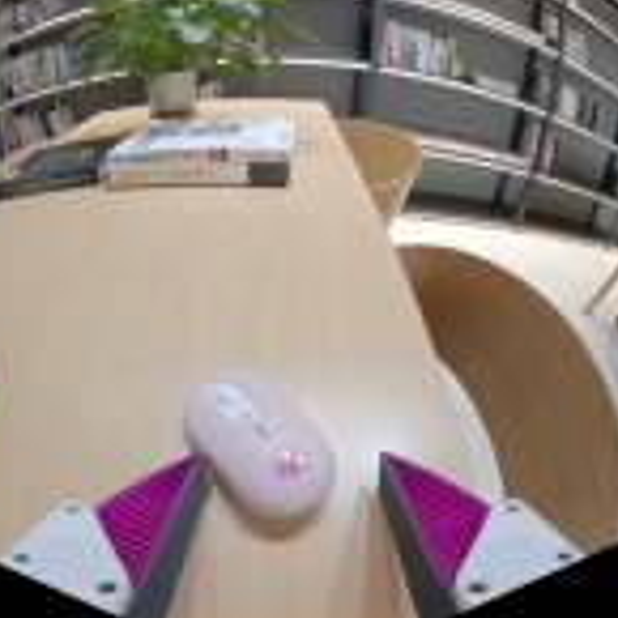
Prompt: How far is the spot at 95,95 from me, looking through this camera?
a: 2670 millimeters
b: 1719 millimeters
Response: b: 1719 millimeters

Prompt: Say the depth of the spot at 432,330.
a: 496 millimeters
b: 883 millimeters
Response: a: 496 millimeters

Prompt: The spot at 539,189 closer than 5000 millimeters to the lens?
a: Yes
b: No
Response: a: Yes

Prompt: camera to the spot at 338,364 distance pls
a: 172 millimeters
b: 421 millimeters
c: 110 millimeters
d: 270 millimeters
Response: d: 270 millimeters

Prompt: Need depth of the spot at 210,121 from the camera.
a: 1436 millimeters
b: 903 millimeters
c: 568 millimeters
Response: c: 568 millimeters

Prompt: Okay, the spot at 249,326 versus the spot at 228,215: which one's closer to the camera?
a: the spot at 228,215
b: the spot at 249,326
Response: b: the spot at 249,326

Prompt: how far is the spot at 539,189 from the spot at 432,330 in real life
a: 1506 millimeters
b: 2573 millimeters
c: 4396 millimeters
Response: b: 2573 millimeters

